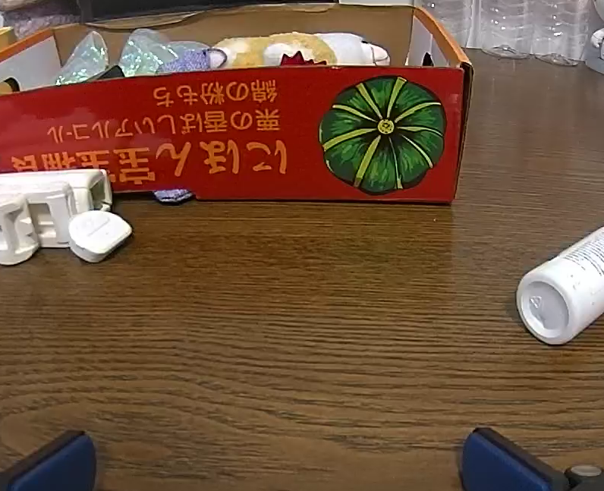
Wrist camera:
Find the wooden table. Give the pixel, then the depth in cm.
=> (281,363), 18.8 cm
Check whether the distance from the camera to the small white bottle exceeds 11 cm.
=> Yes.
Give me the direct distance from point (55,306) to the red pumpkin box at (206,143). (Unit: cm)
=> 10.5 cm.
